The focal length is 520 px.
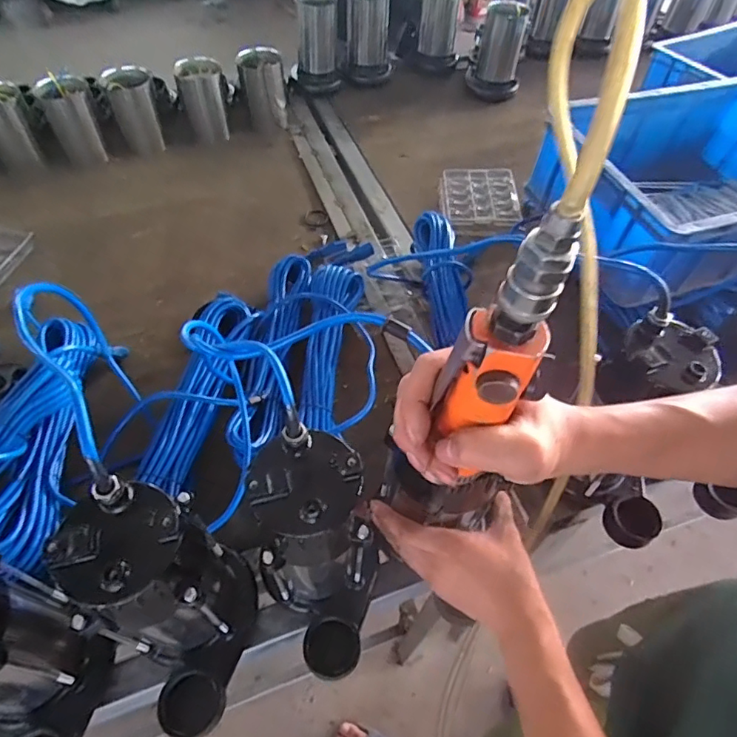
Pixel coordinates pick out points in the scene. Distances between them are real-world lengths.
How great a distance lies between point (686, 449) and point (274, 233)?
2.477ft

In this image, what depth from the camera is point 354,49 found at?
4.051ft

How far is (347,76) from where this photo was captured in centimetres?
127.5

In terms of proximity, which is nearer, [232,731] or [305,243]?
[305,243]

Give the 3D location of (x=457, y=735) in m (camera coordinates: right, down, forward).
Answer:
(0.197, 0.811, 1.142)

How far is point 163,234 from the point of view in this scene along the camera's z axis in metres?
0.902

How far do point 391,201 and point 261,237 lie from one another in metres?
0.264

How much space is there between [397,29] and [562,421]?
1504mm

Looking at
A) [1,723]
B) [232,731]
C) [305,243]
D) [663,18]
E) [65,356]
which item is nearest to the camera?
[1,723]

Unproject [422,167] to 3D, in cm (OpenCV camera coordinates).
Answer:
(11.0, -41.2, 106.1)

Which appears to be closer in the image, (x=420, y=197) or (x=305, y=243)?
(x=305, y=243)

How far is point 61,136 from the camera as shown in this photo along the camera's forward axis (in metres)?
1.002

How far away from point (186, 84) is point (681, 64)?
1019 millimetres

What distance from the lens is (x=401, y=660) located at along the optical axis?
1227 millimetres

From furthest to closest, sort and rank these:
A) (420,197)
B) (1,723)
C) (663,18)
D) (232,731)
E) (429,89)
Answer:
1. (663,18)
2. (429,89)
3. (232,731)
4. (420,197)
5. (1,723)

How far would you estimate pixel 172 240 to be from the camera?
2.918 feet

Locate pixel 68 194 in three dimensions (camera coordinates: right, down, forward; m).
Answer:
(-0.581, -0.336, 1.002)

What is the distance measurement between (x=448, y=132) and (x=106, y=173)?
72.7 centimetres

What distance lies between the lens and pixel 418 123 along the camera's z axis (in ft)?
3.804

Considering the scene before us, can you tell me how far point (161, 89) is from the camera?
112.6 centimetres

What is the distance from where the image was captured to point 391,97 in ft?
4.207

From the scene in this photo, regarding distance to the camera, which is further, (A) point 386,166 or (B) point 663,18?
(B) point 663,18

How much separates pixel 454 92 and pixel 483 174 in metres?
0.382
